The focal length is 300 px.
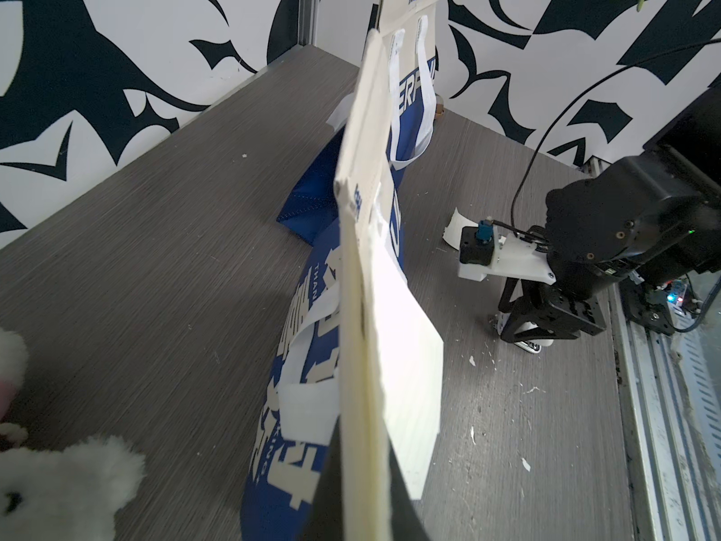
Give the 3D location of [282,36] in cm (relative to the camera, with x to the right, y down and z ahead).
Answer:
(-16.7, -46.8, 62.5)

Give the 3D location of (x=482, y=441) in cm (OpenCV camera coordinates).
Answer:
(12.8, 16.7, 32.6)

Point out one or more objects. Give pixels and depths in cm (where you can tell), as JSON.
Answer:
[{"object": "plush toy", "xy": [6, 479], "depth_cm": 17.6}, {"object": "receipt", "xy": [409, 375]}]

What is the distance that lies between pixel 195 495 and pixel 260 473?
5.33 inches

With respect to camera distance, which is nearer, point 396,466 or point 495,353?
point 396,466

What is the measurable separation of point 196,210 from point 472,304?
1.262ft

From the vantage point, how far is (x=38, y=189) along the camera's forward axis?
0.334 metres

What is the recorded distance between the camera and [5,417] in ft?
0.809

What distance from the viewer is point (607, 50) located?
0.572m

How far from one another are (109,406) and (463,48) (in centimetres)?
80.8

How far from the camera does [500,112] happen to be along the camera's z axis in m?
0.706

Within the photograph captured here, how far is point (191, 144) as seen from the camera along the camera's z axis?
44.6 cm

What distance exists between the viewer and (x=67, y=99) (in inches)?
12.81

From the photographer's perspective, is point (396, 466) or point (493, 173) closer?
point (396, 466)

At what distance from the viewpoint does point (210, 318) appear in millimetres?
325

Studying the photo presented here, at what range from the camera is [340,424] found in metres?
0.072

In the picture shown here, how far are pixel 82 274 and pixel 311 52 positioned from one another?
0.616 m

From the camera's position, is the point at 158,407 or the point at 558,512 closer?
the point at 158,407
